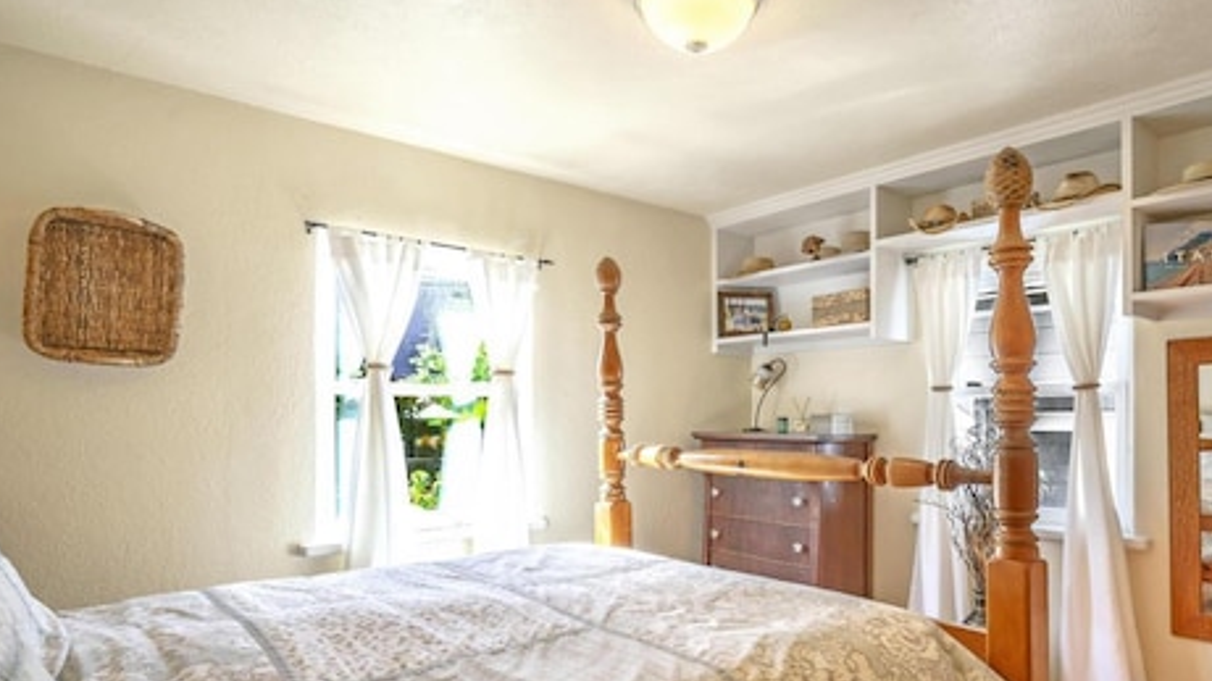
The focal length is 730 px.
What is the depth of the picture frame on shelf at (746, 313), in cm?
411.7
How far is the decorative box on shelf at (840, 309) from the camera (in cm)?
360.0
